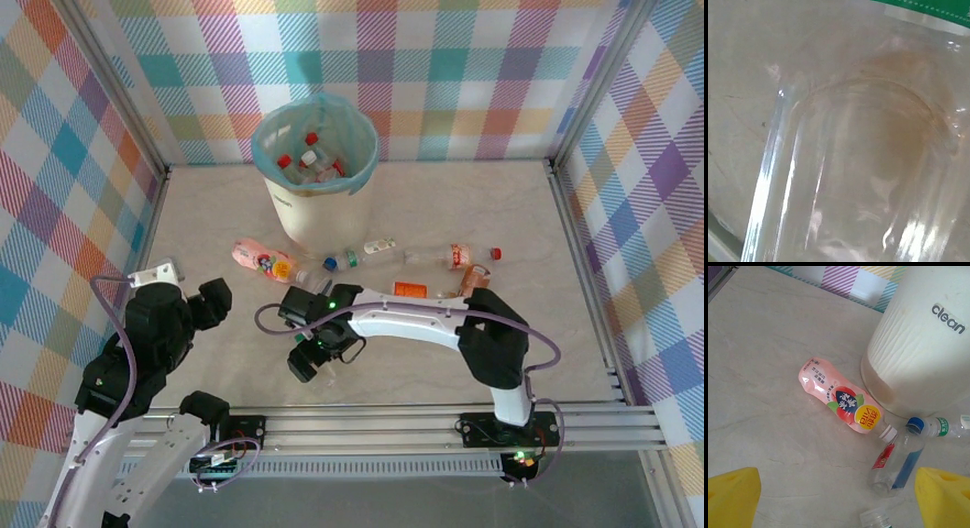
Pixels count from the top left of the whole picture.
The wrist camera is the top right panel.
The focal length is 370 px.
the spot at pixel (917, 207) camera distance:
14.8 centimetres
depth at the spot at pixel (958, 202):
14.3 centimetres
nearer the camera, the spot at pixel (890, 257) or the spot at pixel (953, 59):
the spot at pixel (953, 59)
